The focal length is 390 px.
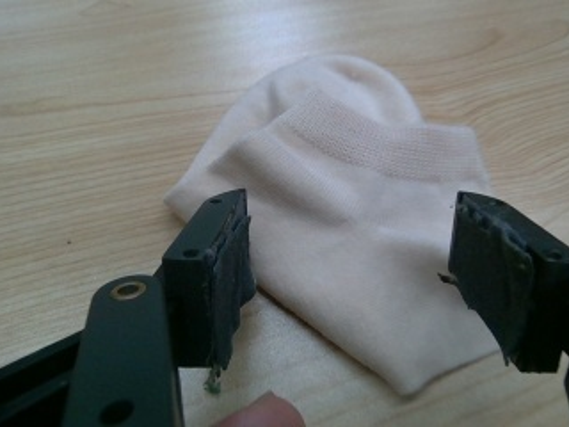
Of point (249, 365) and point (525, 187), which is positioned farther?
point (525, 187)

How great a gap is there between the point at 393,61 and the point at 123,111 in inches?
4.45

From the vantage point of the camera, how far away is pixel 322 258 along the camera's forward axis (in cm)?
10.4

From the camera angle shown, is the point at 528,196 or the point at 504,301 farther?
the point at 528,196

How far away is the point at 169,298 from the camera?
0.223 feet

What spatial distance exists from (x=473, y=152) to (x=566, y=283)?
2.81 inches

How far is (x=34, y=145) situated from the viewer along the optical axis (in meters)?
0.136

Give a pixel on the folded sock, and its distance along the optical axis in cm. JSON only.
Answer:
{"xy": [354, 191], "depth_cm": 11.1}

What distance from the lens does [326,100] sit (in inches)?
4.87

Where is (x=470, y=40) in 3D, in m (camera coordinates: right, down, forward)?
(0.089, -0.083, 0.177)

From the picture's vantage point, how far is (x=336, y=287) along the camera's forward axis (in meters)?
0.101

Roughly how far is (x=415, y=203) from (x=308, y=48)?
9.3 cm

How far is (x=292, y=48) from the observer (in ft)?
0.551

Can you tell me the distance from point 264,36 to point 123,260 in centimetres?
11.6

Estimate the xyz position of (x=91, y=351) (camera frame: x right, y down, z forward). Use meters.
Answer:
(-0.026, 0.019, 0.055)

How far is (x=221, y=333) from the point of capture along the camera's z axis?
7.2 cm

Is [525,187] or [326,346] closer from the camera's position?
[326,346]

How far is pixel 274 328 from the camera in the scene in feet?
0.342
